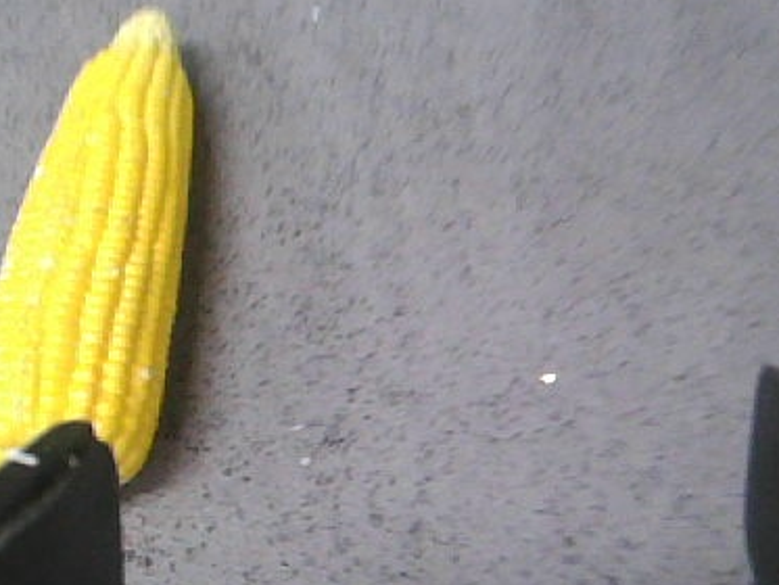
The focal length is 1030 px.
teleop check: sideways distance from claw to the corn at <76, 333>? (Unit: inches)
3.8 to the left
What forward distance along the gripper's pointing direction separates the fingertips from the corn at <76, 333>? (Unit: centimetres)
14.9
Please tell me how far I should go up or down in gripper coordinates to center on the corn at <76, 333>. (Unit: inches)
2.3 down
